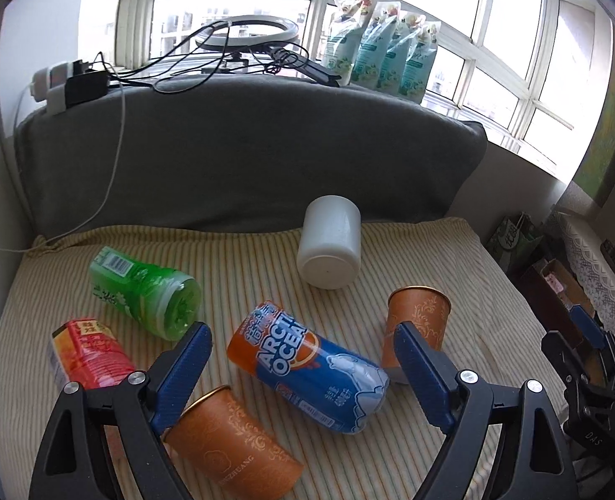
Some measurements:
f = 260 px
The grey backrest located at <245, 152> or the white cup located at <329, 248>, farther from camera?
grey backrest
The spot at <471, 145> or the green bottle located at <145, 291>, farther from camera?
spot at <471, 145>
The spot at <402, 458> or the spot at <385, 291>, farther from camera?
spot at <385, 291>
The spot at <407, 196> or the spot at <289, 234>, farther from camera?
spot at <407, 196>
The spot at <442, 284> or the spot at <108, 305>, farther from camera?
spot at <442, 284>
